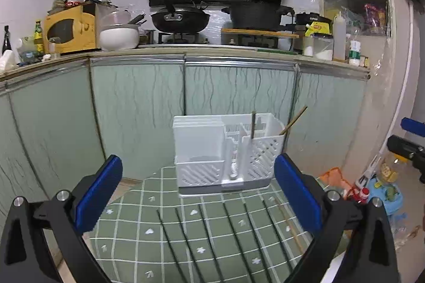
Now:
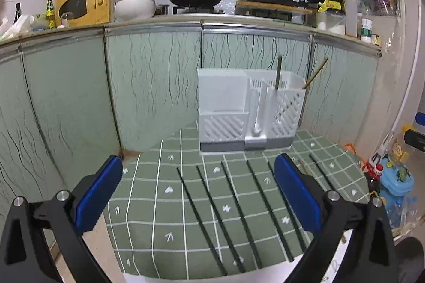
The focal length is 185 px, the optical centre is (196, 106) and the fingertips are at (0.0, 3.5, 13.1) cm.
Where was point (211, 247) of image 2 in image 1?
out of view
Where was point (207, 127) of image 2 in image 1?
[184, 175]
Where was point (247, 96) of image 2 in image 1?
[223, 145]
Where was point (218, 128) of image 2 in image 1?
[195, 175]
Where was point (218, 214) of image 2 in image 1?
[193, 255]
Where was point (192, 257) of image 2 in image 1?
out of view
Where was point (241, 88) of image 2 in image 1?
[217, 138]
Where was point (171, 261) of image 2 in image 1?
out of view
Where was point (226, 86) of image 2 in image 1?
[201, 136]
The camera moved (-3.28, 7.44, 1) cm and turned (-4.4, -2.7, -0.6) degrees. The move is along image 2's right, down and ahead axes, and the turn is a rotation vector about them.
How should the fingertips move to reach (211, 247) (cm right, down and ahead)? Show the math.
Match in image 1: out of view, so can't triangulate
Depth ≈ 21.2 cm
Right of the camera ≈ 2.2 cm
Down from the camera ≈ 20.7 cm
From the fingertips = (right, down, depth) - fingertips = (2.2, 20.7, 21.2) - (0.0, 3.5, 13.1) = (2.2, 17.2, 8.1) cm
Would the fingertips close on that exact spot? no
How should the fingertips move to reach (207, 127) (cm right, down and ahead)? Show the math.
Match in image 1: (184, 175)
Lens distortion: too large to triangulate
Depth ≈ 38.5 cm
Right of the camera ≈ 2.1 cm
Down from the camera ≈ 4.4 cm
From the fingertips = (right, down, depth) - fingertips = (2.1, 4.4, 38.5) - (0.0, 3.5, 13.1) = (2.1, 0.9, 25.4) cm
Would the fingertips close on that exact spot? no
